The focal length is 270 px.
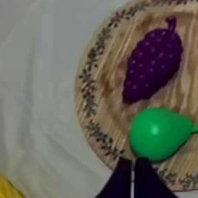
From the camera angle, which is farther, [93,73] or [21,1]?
[21,1]

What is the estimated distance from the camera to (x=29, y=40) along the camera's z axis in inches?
21.83

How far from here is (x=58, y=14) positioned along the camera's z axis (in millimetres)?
545

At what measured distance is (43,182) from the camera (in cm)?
45.1

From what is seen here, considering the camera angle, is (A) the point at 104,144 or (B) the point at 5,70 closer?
(A) the point at 104,144

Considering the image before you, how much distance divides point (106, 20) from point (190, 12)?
148mm

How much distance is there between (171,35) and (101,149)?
201 millimetres

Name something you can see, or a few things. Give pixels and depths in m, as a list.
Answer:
- round wooden board [188,90]: 0.391 m

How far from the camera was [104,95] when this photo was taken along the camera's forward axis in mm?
438

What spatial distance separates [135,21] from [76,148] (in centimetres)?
23.8

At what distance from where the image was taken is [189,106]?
0.38m

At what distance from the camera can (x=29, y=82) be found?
20.55 inches

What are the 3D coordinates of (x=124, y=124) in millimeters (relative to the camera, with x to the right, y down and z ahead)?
(39, 39, 413)

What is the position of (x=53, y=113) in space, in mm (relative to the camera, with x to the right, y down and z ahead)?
(-82, 25, 479)

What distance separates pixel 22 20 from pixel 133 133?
1.282 feet

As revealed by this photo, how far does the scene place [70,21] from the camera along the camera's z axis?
524 mm

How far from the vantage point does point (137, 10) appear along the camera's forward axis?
461 millimetres

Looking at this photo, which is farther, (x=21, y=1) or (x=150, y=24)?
(x=21, y=1)
